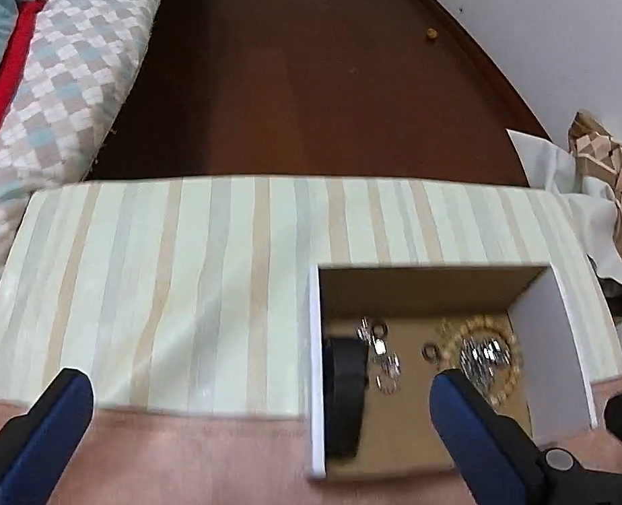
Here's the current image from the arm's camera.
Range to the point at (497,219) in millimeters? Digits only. 377
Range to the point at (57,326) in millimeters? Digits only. 274
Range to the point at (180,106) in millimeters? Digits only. 1120
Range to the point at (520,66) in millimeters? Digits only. 1151
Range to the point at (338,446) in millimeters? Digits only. 227
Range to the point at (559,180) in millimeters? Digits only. 774
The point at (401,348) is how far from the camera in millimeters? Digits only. 295
